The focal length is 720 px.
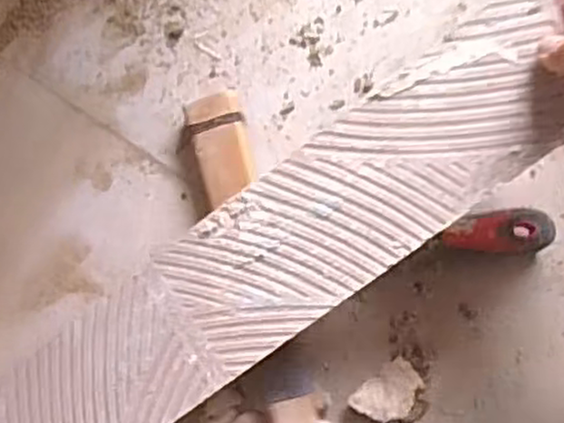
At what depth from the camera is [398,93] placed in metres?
0.451

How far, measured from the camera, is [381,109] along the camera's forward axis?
0.452m

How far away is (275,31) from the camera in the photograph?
1.801ft

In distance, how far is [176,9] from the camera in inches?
21.84

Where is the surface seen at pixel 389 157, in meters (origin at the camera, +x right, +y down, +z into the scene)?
(0.065, -0.033, 0.450)

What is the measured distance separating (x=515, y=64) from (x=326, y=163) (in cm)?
12.3

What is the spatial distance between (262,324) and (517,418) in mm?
192

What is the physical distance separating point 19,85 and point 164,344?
24.2 centimetres

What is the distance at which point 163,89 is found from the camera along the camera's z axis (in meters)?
0.546

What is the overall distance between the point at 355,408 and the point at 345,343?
45 mm

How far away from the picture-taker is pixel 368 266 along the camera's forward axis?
1.471ft

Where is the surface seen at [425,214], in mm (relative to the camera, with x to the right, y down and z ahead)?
(86, 2, 444)

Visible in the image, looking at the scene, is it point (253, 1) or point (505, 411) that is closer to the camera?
point (505, 411)

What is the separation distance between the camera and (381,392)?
0.495m

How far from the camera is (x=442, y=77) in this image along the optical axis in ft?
1.463

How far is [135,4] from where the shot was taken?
0.557 meters

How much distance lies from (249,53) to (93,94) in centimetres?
12.4

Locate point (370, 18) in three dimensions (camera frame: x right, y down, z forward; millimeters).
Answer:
(64, -144, 548)

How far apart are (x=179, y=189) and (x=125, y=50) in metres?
0.119
